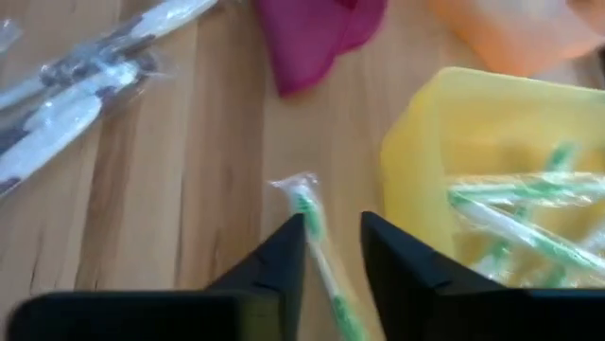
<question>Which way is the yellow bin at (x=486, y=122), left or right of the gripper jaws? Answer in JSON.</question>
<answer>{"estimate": "right"}</answer>
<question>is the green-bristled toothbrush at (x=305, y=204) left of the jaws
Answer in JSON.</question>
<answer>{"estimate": true}</answer>
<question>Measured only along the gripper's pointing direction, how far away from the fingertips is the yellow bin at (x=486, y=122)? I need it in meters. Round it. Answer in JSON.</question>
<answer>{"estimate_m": 0.10}</answer>
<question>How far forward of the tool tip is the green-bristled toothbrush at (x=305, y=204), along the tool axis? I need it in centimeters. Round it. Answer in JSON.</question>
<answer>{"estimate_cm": 6}</answer>
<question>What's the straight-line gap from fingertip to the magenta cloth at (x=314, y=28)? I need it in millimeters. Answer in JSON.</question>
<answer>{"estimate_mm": 143}</answer>
